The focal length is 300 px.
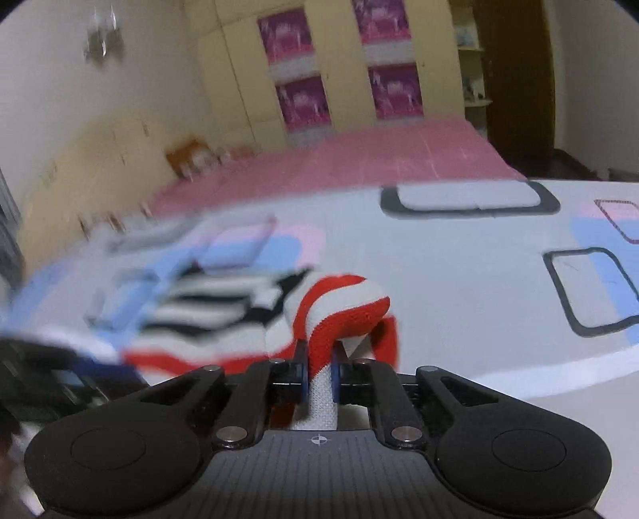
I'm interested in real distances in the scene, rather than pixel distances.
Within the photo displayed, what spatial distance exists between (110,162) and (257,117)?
1.35m

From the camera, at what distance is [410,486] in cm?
4.2

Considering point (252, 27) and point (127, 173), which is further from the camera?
point (252, 27)

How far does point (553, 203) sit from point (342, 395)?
15.92 inches

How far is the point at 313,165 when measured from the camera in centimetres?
135.7

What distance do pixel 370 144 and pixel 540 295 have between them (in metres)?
1.39

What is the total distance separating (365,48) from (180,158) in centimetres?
153.5

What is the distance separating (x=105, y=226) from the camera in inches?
42.92

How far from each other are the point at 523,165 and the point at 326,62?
1.82 metres

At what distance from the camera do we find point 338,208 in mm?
413

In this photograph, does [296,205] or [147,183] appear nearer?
[296,205]

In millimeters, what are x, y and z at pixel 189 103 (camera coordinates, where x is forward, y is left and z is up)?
(1815, 992, 1301)

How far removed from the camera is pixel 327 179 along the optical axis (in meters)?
1.16

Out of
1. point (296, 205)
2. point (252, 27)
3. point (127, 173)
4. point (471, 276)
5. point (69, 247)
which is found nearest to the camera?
point (471, 276)

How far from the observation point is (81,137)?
39.62 inches

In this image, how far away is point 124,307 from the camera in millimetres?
348

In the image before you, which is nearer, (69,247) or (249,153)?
(69,247)

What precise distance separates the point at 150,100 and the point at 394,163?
1589 millimetres

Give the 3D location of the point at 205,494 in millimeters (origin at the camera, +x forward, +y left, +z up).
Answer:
(38, 20, -37)

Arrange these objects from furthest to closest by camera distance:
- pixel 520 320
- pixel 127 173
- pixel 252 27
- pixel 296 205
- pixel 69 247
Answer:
1. pixel 252 27
2. pixel 127 173
3. pixel 69 247
4. pixel 296 205
5. pixel 520 320

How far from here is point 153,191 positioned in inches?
60.43

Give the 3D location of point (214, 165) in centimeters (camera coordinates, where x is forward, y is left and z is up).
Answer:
(178.7, 70.1, 73.5)

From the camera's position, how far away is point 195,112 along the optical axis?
189.3cm
